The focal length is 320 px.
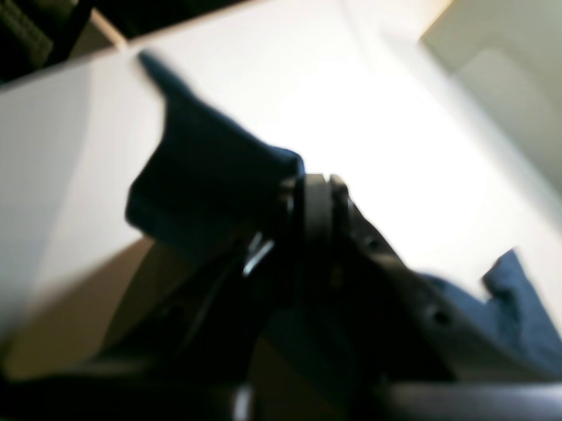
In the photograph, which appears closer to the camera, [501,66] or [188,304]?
[188,304]

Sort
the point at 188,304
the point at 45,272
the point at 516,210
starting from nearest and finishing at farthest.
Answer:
1. the point at 188,304
2. the point at 45,272
3. the point at 516,210

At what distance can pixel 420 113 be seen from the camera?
1.711 feet

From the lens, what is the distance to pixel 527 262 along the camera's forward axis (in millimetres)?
459

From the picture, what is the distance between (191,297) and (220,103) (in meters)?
0.32

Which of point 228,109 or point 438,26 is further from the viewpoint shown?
point 438,26

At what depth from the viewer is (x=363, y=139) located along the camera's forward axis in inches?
16.80

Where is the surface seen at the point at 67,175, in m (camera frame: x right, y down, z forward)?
(-0.164, -0.027, 0.258)

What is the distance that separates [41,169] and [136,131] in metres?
0.08

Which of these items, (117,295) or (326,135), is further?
(326,135)

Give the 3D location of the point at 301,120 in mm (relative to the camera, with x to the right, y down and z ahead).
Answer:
(26, -112, 394)

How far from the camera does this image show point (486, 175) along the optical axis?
1.703ft

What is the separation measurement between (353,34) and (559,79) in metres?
0.39

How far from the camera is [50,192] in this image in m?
0.25

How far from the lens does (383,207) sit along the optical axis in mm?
381

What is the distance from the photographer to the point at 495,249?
0.44 m

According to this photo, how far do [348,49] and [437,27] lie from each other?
256mm

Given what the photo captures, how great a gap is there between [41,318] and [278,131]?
0.27 meters

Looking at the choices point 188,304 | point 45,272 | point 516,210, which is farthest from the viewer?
point 516,210

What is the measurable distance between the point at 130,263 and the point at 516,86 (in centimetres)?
72.9

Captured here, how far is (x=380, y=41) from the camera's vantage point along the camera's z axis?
585mm

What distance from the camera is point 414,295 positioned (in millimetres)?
64

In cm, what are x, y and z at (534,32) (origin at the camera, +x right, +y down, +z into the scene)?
(45.3, -32.0, 53.2)
